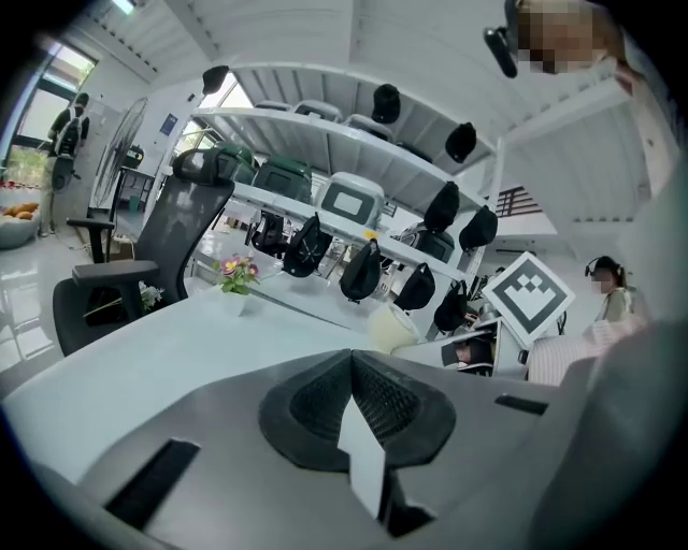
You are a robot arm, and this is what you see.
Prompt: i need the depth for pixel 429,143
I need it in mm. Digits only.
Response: 908

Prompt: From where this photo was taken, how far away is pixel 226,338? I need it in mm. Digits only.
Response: 279

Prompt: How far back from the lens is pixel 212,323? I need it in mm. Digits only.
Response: 294

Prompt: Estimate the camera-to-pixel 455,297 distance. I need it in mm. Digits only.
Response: 717

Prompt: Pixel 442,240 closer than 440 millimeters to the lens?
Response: No.

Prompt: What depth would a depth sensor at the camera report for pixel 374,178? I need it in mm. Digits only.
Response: 998

